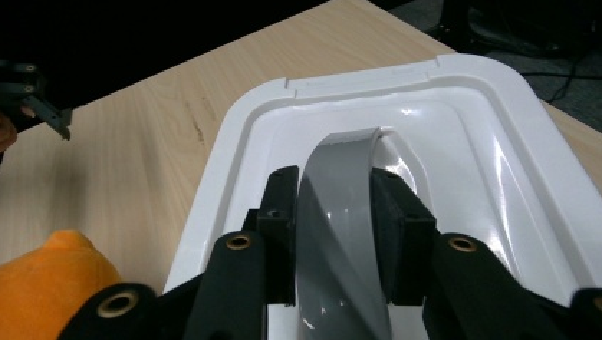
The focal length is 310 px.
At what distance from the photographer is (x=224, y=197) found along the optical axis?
0.159 metres

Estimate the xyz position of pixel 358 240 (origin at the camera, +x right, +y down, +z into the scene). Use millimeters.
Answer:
(14, 18, 79)

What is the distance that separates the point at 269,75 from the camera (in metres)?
0.445

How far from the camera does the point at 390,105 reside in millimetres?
187

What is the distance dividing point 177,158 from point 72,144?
0.594 ft

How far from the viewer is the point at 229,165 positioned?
0.169 meters

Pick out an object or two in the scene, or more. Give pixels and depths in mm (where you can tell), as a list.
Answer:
- glossy white lid (457, 111)
- grey handle (341, 213): 84 mm

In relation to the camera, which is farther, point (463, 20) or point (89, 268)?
point (463, 20)

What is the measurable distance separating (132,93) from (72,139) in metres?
0.107

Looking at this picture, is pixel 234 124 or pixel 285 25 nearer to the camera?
pixel 234 124

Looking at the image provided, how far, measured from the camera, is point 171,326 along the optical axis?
0.063 metres

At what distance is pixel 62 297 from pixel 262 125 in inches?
6.31

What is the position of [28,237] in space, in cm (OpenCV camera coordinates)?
(-29.9, 7.4, 34.1)

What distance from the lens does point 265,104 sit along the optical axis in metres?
0.194

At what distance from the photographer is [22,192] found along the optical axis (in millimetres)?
388

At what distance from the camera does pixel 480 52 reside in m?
1.468

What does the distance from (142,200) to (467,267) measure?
0.349 metres

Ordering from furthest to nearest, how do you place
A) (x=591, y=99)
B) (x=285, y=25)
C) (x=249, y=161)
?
(x=591, y=99)
(x=285, y=25)
(x=249, y=161)
